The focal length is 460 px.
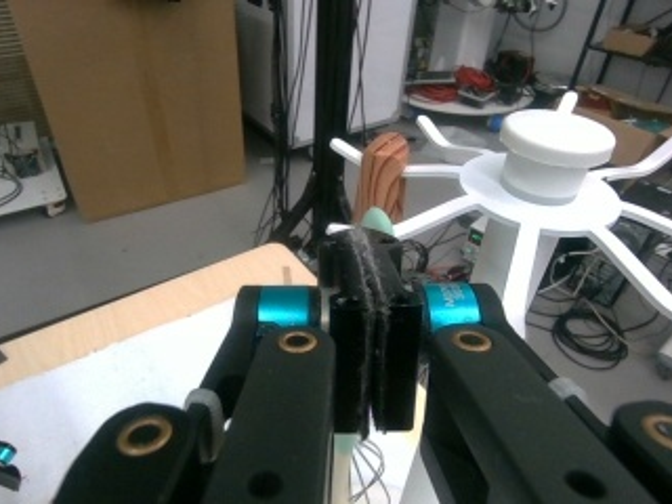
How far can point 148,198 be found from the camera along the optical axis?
6.198 ft

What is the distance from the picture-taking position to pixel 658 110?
2190mm

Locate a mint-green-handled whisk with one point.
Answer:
(379,221)

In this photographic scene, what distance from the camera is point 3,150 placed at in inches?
75.03

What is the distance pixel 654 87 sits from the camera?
8.228ft

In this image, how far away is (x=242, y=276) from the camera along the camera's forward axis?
720 millimetres

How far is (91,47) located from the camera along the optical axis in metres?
1.469

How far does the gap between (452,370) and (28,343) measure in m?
0.692

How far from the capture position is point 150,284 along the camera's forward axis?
1549mm

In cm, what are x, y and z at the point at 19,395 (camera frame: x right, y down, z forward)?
(-37.4, 17.0, 51.5)

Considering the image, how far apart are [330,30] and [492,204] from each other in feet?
4.081

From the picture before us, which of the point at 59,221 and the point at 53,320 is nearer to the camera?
the point at 53,320

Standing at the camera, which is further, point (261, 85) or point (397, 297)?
point (261, 85)

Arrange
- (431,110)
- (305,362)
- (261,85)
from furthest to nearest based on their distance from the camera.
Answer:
(431,110), (261,85), (305,362)

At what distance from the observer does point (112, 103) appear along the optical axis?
161.1 centimetres

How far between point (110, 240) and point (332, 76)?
107.2 cm

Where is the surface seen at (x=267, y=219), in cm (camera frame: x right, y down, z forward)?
(-27.4, -13.0, 181.1)

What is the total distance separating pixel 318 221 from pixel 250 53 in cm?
104.8
